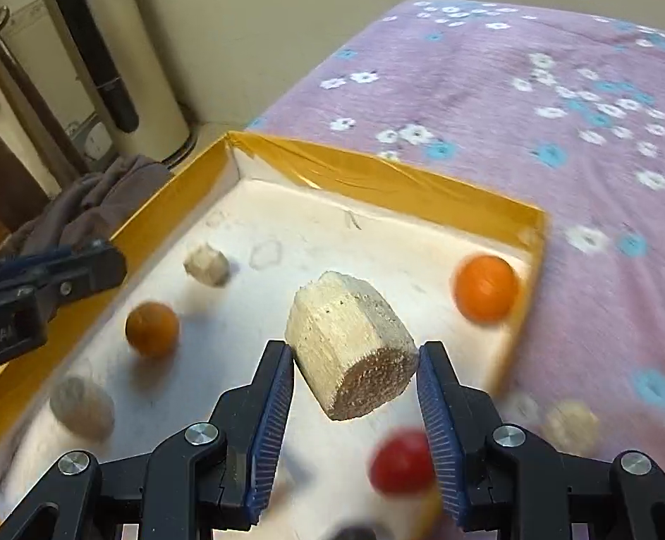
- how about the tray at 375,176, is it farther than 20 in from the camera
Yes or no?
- No.
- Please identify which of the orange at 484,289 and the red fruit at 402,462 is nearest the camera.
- The red fruit sits closer.
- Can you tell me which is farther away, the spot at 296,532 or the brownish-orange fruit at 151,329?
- That's the brownish-orange fruit at 151,329.
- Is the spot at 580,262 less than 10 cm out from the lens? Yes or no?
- No.
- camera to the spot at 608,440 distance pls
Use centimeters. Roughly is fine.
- 16 cm, roughly.
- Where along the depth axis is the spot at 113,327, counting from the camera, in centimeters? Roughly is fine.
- The depth is 26 cm.
